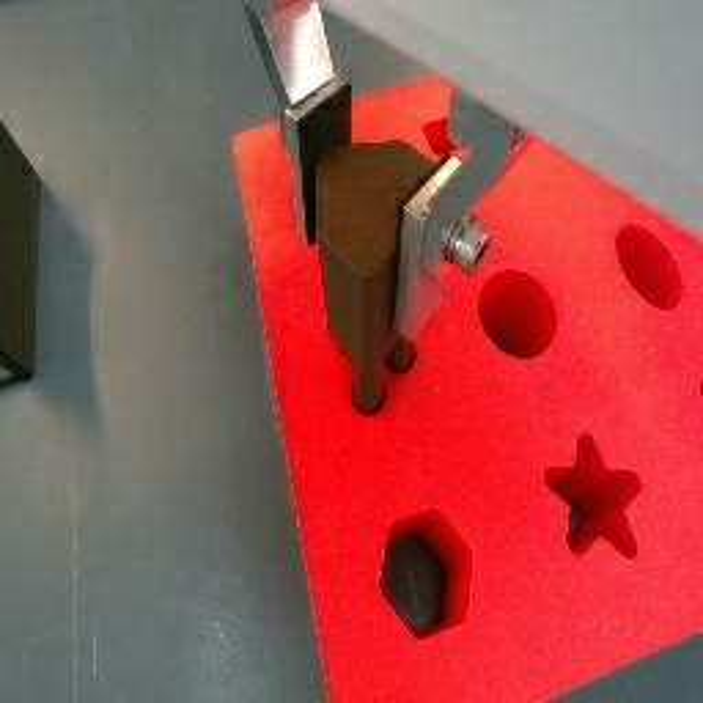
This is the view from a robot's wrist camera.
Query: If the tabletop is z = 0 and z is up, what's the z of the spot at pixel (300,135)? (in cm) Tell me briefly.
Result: Relative to the tabletop, the height of the spot at pixel (300,135) is 12.5 cm.
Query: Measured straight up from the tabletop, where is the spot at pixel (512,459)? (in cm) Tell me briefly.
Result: Measured up from the tabletop, the spot at pixel (512,459) is at 5.0 cm.
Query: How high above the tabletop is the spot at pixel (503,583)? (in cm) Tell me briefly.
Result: Measured up from the tabletop, the spot at pixel (503,583) is at 5.1 cm.
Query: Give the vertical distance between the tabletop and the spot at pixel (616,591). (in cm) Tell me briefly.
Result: The spot at pixel (616,591) is 5.1 cm above the tabletop.
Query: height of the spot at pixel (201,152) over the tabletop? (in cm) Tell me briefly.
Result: Measured up from the tabletop, the spot at pixel (201,152) is at 0.0 cm.
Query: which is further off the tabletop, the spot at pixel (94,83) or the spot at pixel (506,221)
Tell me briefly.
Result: The one that's higher is the spot at pixel (506,221).
